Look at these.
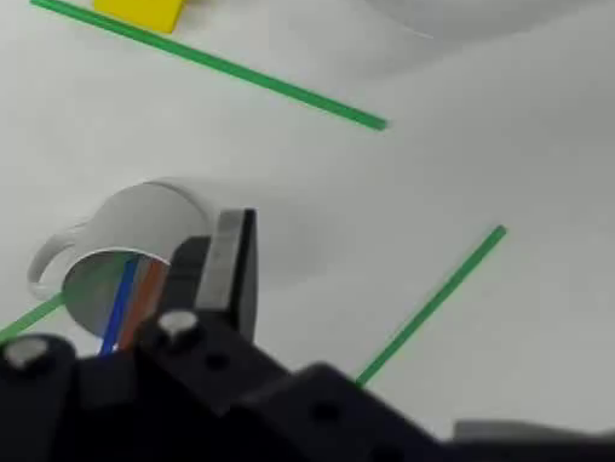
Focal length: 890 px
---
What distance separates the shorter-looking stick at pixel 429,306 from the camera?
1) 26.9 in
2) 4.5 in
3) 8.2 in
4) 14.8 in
1
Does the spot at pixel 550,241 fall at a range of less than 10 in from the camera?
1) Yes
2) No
2
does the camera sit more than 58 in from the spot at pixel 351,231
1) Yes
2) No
2
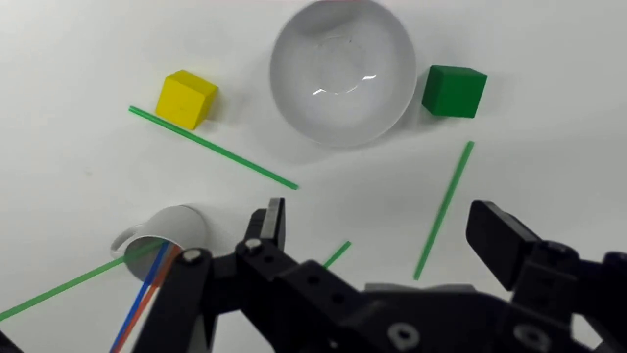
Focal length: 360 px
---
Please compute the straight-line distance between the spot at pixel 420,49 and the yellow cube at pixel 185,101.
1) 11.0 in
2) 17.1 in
1
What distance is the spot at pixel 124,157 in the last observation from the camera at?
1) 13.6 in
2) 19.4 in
2
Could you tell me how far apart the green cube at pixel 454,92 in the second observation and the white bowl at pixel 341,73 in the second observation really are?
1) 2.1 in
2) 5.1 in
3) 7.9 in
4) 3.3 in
2
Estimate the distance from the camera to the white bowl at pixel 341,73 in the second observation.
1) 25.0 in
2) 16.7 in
2
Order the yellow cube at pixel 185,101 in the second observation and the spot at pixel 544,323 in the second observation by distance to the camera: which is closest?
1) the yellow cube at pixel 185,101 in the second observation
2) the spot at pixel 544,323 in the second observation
2
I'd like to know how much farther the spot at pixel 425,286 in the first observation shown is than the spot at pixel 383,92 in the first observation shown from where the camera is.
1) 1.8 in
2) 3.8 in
2
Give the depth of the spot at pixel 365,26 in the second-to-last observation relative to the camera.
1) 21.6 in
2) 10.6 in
1
